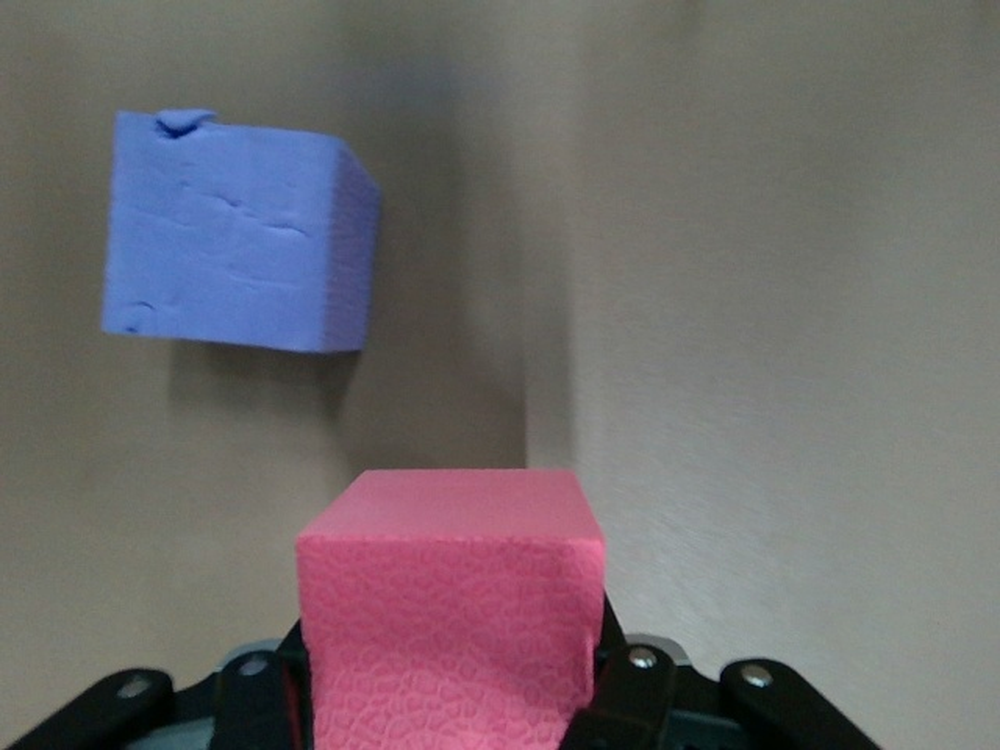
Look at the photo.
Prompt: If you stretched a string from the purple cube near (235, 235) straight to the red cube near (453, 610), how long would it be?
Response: 11.5 cm.

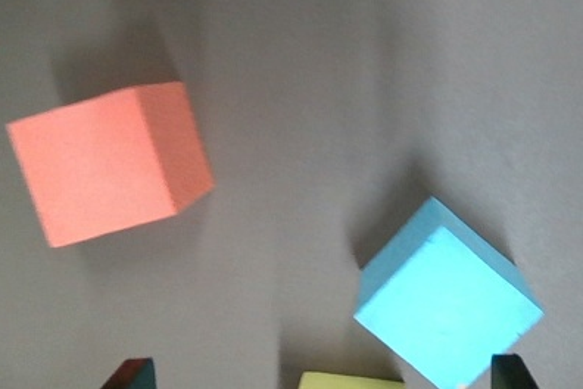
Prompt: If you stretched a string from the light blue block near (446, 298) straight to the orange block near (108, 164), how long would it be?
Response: 15.7 cm.

